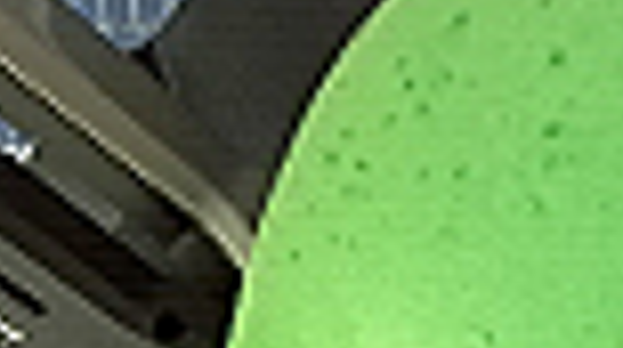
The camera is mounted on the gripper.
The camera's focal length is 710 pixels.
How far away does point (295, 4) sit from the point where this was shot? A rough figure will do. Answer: The camera is 39 centimeters from point (295, 4).
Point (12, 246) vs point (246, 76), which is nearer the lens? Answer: It's point (12, 246).
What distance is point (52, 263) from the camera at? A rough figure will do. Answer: Somewhere near 20 centimeters.
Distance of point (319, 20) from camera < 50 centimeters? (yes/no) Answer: yes
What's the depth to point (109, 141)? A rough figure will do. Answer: 23 centimeters.
